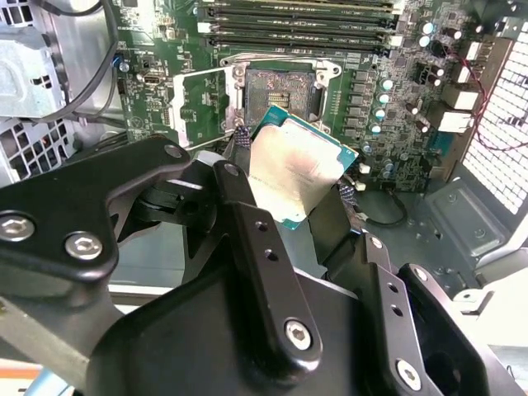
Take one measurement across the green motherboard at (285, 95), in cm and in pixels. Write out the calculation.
Real size ≈ 28.5 cm
Endpoints: (120, 95), (440, 95)
Size in the image = 440 − 120 = 320 px
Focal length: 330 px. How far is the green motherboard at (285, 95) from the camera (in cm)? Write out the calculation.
Distance from the camera = focal length × real size / size in the image = 330 × 28.5 / 320 = 29.4 cm
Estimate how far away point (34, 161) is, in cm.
27.8
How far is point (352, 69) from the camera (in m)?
0.28
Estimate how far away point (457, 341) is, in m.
0.09
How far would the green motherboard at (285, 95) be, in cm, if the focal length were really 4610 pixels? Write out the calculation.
Distance from the camera = focal length × real size / size in the image = 4610 × 28.5 / 320 = 410.6 cm
